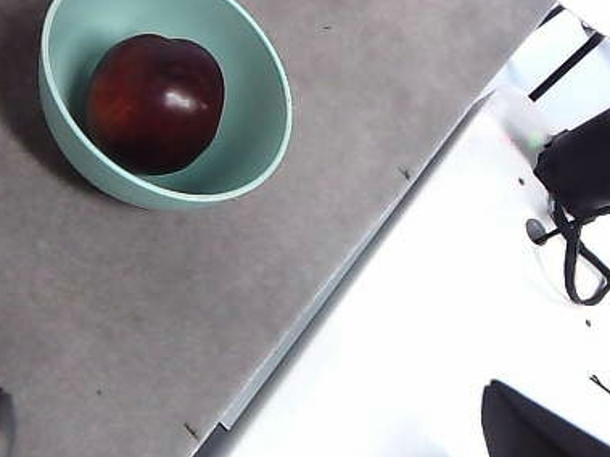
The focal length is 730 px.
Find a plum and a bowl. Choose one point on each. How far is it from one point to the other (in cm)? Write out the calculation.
Plum: pixel (153, 102), depth ≈ 31.6 cm
Bowl: pixel (70, 21), depth ≈ 32.7 cm
Difference across the image ≈ 5.4 cm
Depth difference = 32.7 − 31.6 = 1.1 cm
Distance = √(difference across the image² + depth difference²) = √(5.4² + 1.1²) = 5.5 cm
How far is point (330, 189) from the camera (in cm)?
42.2
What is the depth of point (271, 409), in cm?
35.4
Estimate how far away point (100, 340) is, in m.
0.323
